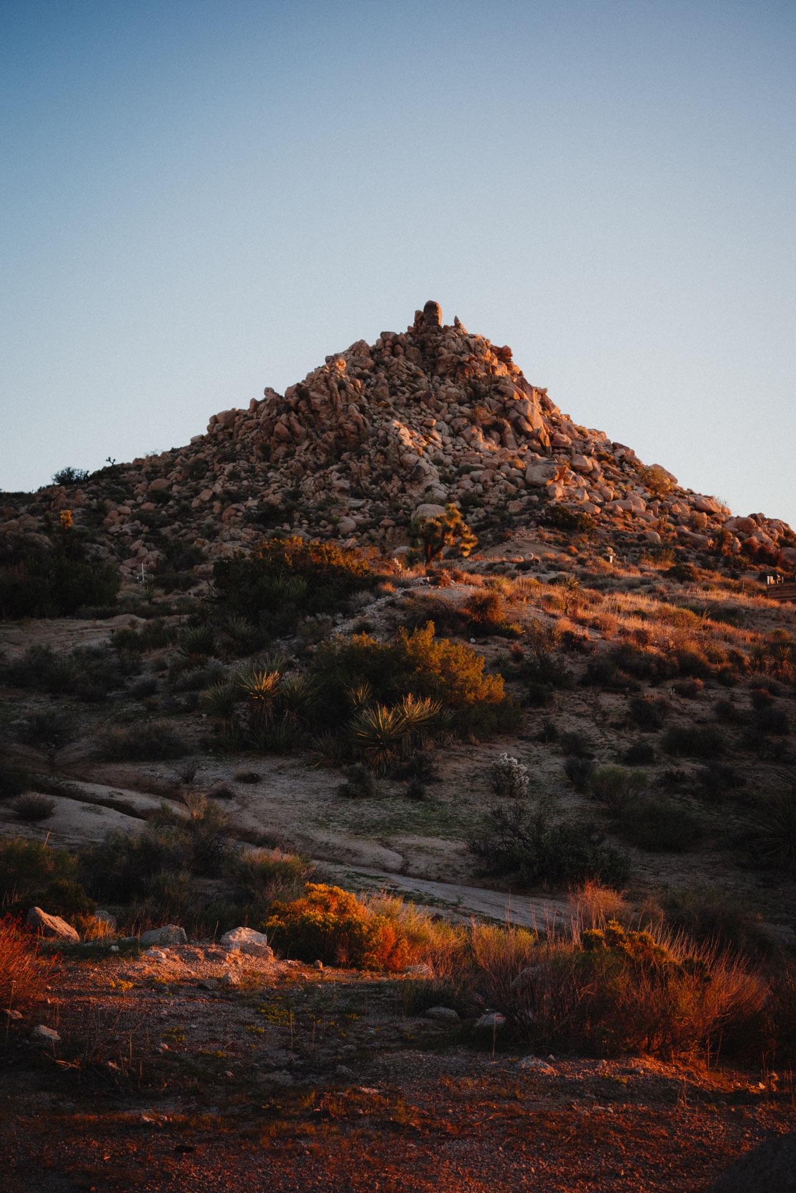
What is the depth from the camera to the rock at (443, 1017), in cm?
550.0
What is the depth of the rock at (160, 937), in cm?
770.0
